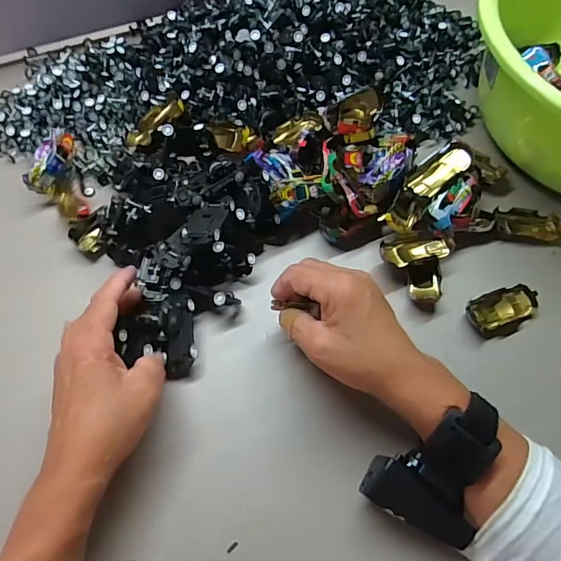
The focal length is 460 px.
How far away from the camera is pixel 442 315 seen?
0.399 meters

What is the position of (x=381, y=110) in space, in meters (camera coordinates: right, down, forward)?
(0.104, -0.176, 0.473)

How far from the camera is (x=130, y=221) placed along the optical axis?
38.4cm

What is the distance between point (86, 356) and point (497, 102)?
0.450 m

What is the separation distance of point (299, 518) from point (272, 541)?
0.024 meters

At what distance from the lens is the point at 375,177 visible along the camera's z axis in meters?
0.402

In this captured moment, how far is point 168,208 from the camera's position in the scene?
1.258 feet

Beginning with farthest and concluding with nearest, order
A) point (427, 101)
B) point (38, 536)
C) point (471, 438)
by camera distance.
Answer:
point (427, 101)
point (471, 438)
point (38, 536)

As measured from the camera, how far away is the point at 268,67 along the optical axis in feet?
1.489

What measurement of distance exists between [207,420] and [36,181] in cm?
26.3

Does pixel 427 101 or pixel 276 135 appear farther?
pixel 427 101

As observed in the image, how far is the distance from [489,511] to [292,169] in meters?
0.304

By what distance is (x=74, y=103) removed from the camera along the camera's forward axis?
1.543 feet

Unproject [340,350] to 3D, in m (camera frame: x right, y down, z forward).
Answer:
(0.039, 0.045, 0.294)

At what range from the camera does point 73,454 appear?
0.267 meters

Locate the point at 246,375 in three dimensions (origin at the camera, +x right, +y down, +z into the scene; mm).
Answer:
(-27, 77, 370)

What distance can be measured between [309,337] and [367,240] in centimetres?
15.3

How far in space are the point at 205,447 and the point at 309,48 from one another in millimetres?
395

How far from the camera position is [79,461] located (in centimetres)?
26.6

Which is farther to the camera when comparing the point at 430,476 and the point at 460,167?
the point at 460,167

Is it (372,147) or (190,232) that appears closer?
(190,232)

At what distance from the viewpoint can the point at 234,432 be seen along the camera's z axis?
13.83 inches

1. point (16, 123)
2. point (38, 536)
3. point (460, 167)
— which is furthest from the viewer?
point (16, 123)
